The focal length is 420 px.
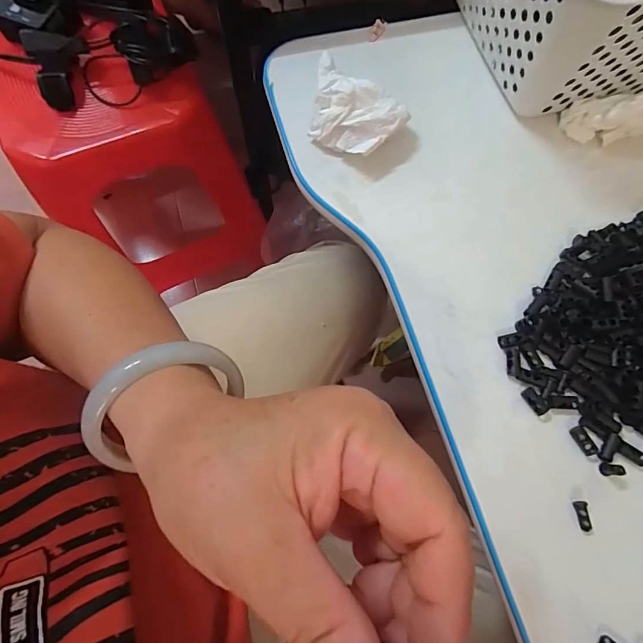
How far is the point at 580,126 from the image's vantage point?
331mm

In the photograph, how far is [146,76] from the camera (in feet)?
1.814

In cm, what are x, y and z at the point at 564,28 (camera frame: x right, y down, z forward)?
(16.4, -19.8, 26.3)

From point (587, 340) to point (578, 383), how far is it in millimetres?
33

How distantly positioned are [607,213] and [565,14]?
0.145 meters

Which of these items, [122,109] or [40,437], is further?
[122,109]

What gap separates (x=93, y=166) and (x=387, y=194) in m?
0.442

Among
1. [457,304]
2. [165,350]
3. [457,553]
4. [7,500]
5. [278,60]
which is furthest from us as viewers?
[278,60]

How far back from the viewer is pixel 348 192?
317 mm

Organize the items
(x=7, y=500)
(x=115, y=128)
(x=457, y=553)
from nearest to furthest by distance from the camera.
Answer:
(x=457, y=553) → (x=7, y=500) → (x=115, y=128)

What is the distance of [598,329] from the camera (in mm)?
277

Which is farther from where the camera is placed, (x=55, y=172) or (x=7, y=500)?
(x=55, y=172)

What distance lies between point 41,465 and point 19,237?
5.30 inches

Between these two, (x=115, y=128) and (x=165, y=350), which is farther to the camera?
(x=115, y=128)

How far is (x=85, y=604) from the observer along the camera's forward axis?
0.220 m

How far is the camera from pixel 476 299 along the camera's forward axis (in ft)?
0.974

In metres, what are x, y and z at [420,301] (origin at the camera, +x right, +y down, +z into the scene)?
(0.073, -0.015, 0.296)

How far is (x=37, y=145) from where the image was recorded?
537mm

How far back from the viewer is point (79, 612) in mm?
217

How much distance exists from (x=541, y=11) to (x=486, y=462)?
306mm

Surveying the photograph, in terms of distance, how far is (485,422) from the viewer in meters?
0.273

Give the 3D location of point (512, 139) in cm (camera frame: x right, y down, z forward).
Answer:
(16.1, -15.3, 33.5)

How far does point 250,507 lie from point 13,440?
179 millimetres
